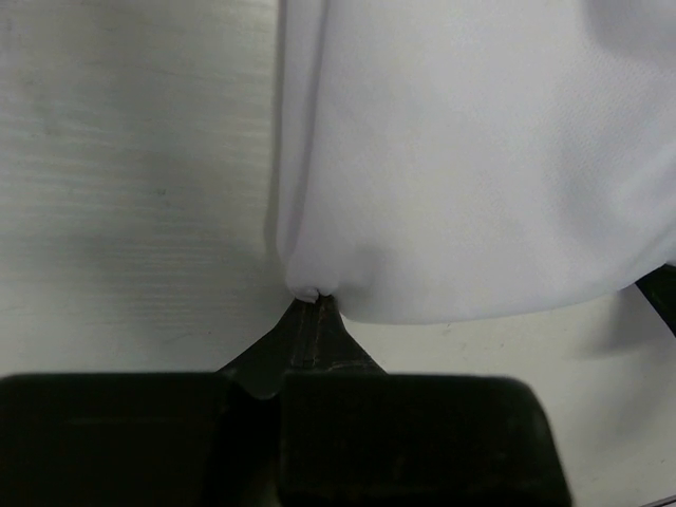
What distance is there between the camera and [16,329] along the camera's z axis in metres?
0.12

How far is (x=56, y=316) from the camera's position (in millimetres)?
123

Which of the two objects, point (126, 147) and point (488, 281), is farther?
point (488, 281)

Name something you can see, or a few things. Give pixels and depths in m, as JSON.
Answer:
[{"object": "cloth", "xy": [465, 158], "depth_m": 0.131}]

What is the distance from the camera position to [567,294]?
17.1 cm

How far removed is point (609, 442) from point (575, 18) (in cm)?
34.6

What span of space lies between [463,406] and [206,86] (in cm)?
9.7

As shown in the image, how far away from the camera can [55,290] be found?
0.12 meters

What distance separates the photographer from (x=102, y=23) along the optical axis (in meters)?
0.09

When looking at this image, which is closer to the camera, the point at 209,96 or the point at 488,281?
the point at 209,96

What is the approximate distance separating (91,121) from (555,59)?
129mm

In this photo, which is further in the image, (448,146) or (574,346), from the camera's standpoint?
(574,346)

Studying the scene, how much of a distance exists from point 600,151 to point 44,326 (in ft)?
0.62

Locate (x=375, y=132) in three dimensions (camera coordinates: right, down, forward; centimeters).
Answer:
(1.3, -3.6, 11.9)

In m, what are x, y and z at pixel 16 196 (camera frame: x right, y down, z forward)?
(-0.078, -0.015, 0.102)

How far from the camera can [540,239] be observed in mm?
155

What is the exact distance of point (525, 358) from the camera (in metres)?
0.22

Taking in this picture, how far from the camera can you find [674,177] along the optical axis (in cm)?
15.6
